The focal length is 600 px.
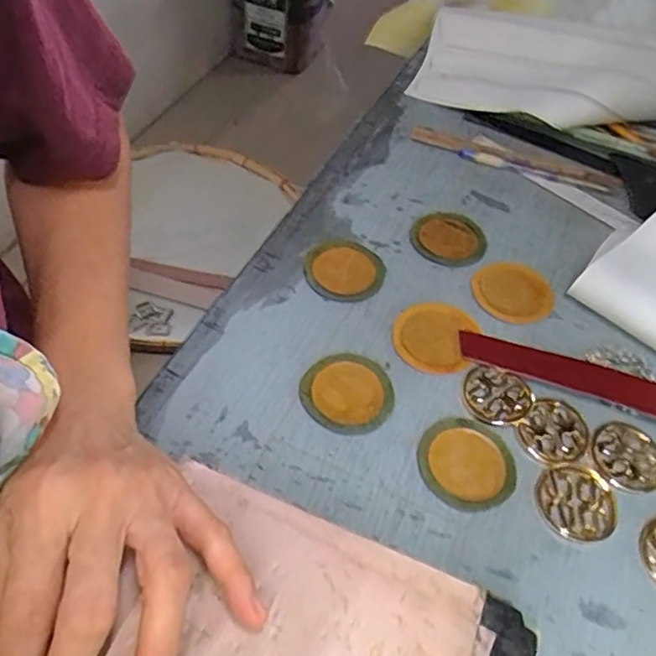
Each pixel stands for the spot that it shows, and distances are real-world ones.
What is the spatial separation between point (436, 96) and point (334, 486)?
1.460 ft

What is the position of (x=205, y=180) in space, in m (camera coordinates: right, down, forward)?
(-0.175, -0.209, 0.850)

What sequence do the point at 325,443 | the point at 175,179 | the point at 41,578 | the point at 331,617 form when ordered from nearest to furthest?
the point at 41,578 → the point at 331,617 → the point at 325,443 → the point at 175,179

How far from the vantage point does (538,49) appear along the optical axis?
0.578 meters

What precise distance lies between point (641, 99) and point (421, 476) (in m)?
0.409

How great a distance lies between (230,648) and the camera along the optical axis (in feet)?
0.841

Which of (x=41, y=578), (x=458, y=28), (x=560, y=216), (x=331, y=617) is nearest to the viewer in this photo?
(x=41, y=578)

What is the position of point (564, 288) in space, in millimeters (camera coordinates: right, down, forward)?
(179, -30, 450)

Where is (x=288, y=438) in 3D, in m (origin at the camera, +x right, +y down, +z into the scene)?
(-0.024, 0.067, 0.363)

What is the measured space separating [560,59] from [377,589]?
0.508 m

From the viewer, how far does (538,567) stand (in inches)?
12.98

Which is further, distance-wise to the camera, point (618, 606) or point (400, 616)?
point (618, 606)

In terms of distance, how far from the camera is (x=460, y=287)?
1.467 ft

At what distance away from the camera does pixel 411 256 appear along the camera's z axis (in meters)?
0.468

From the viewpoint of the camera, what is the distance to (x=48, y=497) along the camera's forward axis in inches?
9.25

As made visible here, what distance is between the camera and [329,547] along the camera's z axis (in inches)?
11.26

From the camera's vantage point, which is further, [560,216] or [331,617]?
[560,216]

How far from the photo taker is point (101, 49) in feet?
1.131

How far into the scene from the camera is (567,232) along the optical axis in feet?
1.622

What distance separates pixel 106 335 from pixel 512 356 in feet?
0.851

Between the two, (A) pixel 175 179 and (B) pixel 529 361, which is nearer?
(B) pixel 529 361

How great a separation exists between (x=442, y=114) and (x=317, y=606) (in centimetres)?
48.3

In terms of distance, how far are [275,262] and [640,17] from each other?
0.442 m
